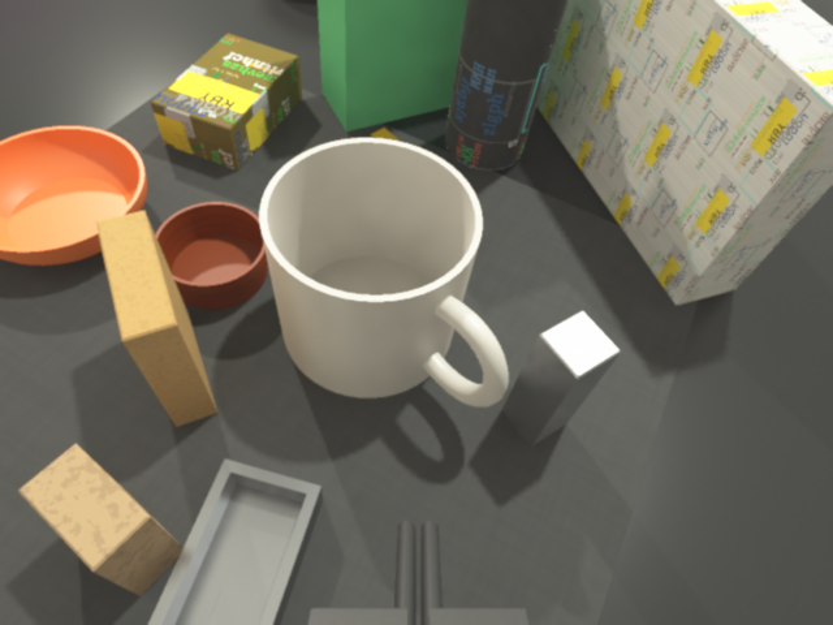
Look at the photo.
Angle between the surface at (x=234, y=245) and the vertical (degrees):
90 deg
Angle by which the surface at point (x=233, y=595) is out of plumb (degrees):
90 deg
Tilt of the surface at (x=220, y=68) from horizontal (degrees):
0 deg
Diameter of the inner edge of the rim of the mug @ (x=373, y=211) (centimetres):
8.6cm
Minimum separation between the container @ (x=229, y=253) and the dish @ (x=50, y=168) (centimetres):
1.9cm
